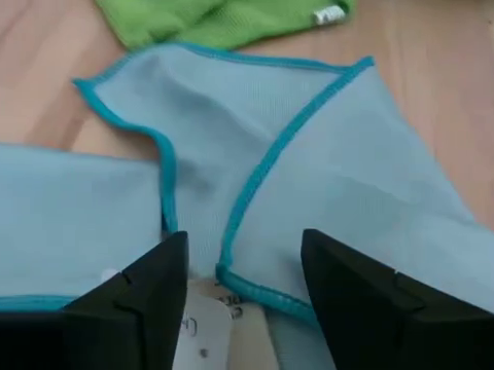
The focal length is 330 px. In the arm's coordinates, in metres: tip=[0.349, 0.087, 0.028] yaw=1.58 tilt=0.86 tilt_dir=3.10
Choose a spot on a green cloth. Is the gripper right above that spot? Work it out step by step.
Green cloth: at (216, 24)
Where the gripper would land: (235, 264)
Gap right in the picture ≈ -0.007 m
Gap up in the picture ≈ 0.149 m
Picture right, in the arm's axes = (cos(yaw), sin(yaw)) = (cos(1.58), sin(1.58)) = (-0.009, 1.000)
Picture up, in the arm's axes = (-sin(yaw), cos(yaw)) = (-1.000, -0.009)
Move = gap right × picture right + gap up × picture up = -0.007 × (-0.009, 1.000) + 0.149 × (-1.000, -0.009) = (-0.149, -0.008) m
New position = tip + move = (0.349, 0.087) + (-0.149, -0.008) = (0.200, 0.079) m
Length of the move = √((-0.149)² + (-0.008)²) = 0.149 m
Lined up (within 0.02 m)? 0.149 ≥ 0.02, so no
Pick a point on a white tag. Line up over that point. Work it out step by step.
White tag: at (205, 333)
Where the gripper would land: (235, 264)
Gap right in the picture ≈ -0.012 m
Gap up in the picture ≈ -0.026 m
Picture right, in the arm's axes = (cos(yaw), sin(yaw)) = (cos(1.58), sin(1.58)) = (-0.009, 1.000)
Picture up, in the arm's axes = (-sin(yaw), cos(yaw)) = (-1.000, -0.009)
Move = gap right × picture right + gap up × picture up = -0.012 × (-0.009, 1.000) + (-0.026) × (-1.000, -0.009) = (0.026, -0.012) m
New position = tip + move = (0.349, 0.087) + (0.026, -0.012) = (0.375, 0.075) m
Length of the move = √(0.026² + (-0.012)²) = 0.029 m
Lined up before moving (within 0.02 m)? 0.029 ≥ 0.02, so no
